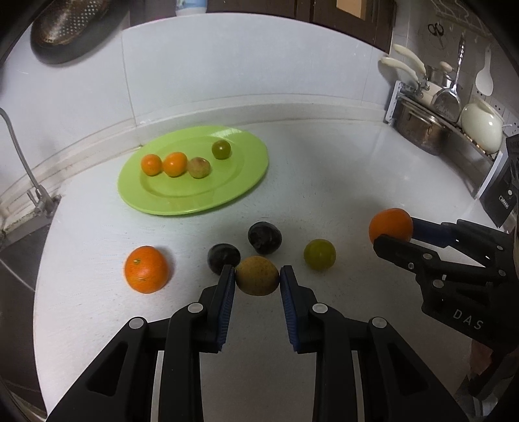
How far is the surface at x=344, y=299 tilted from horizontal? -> 0°.
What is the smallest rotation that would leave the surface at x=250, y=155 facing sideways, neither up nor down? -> 73°.
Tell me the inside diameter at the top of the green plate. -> 19.3 centimetres.
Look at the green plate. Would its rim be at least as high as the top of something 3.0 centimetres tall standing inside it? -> Nope.
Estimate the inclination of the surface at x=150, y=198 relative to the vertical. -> 71°.
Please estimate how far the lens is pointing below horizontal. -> 46°.
